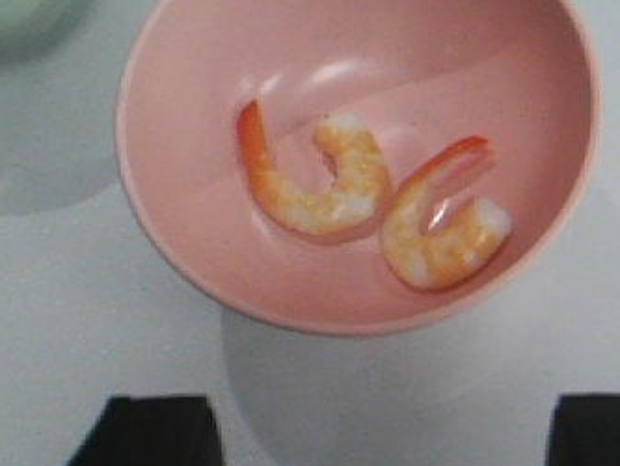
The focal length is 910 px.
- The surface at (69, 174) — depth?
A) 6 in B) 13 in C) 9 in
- B
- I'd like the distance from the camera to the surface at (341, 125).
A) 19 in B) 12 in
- B
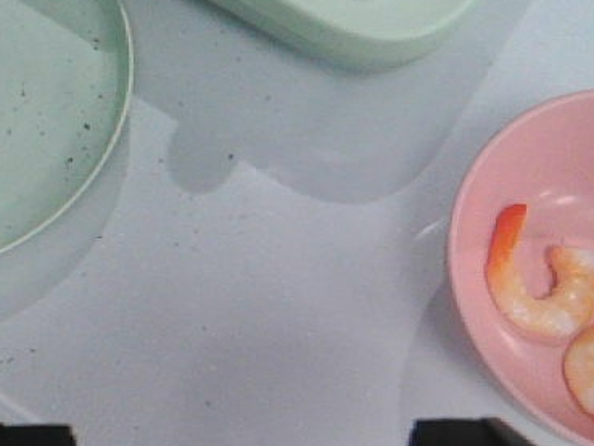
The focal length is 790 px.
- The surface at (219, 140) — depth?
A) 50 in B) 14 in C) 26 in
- B
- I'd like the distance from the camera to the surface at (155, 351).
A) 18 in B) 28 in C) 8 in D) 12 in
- D
